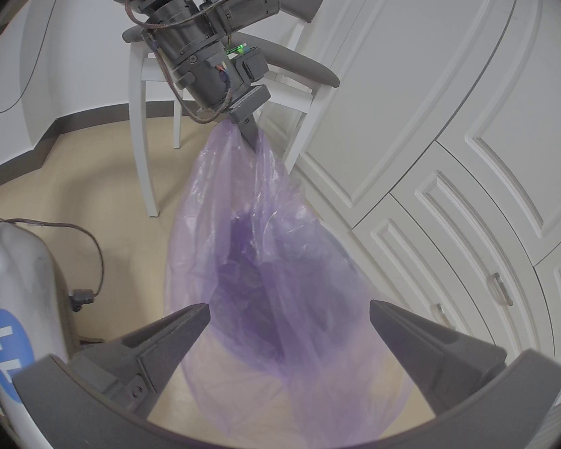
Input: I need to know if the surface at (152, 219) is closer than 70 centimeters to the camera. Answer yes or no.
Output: yes
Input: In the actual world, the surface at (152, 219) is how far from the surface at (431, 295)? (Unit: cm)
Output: 81.8 centimeters
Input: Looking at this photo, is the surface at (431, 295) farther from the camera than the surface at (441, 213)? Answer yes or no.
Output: yes
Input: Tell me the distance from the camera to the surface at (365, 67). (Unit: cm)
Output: 35.3 centimeters
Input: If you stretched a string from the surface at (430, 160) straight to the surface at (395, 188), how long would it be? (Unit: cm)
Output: 11.9 centimeters
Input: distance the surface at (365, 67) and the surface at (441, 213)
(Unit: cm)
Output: 45.0 centimeters
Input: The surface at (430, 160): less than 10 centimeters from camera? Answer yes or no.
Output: no
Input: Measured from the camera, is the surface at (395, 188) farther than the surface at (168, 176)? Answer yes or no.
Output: no
